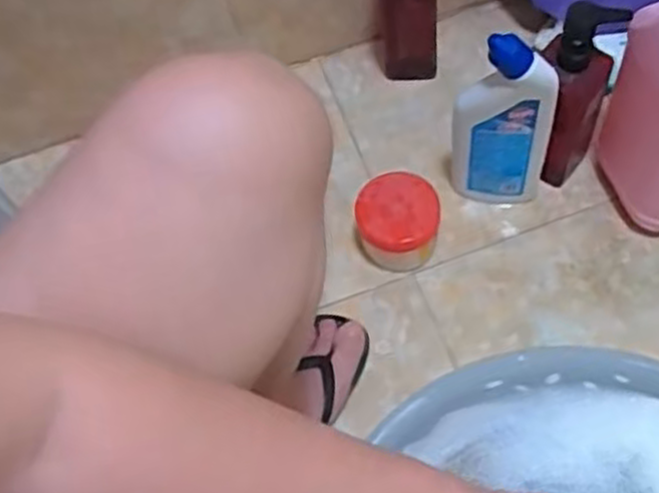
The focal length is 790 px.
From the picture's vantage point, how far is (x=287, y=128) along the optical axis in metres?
0.34

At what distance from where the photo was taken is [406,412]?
463mm

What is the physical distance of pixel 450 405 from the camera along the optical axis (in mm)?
466

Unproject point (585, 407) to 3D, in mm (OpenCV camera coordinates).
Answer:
(149, 93, 463)

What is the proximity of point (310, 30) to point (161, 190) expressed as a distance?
1.497 feet

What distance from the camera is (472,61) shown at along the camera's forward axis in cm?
76.4

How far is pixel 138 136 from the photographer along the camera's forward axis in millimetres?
325

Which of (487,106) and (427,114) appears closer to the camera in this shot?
(487,106)

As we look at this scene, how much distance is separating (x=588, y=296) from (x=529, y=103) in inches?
7.47

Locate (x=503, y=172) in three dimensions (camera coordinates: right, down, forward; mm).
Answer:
(152, -65, 683)

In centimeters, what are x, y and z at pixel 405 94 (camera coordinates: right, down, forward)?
(7.5, -14.8, 76.2)

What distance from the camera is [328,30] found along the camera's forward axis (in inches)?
29.39

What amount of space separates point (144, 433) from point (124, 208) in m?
0.09

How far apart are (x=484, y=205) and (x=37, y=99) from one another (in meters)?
0.40

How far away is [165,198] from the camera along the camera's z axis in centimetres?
32.4

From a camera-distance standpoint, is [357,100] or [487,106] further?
[357,100]

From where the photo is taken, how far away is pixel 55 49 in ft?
2.06

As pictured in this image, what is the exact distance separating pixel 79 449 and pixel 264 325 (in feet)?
0.36

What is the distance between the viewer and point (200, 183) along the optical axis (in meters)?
0.32

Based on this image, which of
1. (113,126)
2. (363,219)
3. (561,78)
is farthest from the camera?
(363,219)

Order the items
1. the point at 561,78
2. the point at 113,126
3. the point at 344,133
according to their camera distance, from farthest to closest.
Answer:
1. the point at 344,133
2. the point at 561,78
3. the point at 113,126

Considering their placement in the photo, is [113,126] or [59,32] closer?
[113,126]

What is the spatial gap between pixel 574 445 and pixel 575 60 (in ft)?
0.97
